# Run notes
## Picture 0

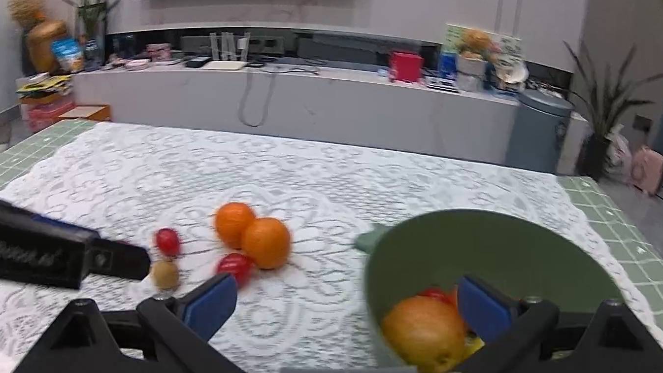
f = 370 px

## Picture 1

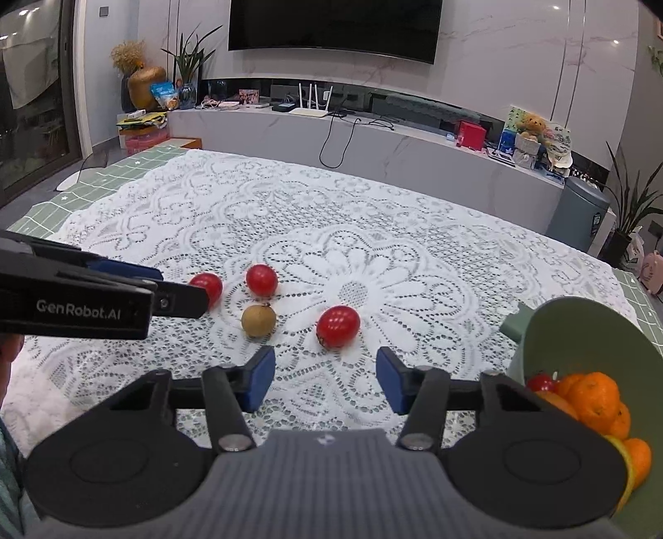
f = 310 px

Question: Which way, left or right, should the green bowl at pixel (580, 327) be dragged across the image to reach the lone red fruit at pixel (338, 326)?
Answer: left

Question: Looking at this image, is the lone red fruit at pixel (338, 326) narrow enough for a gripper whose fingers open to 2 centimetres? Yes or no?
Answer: no

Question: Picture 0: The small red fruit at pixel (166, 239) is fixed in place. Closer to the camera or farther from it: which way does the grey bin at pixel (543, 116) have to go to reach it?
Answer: closer

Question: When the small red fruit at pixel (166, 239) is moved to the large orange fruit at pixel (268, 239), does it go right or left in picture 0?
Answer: right

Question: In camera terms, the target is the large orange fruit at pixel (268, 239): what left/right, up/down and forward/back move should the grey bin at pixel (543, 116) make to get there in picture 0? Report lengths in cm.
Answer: 86.3 left, 34.1 down, 100.6 back

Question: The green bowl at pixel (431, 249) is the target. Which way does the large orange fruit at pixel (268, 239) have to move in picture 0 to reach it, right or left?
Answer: right

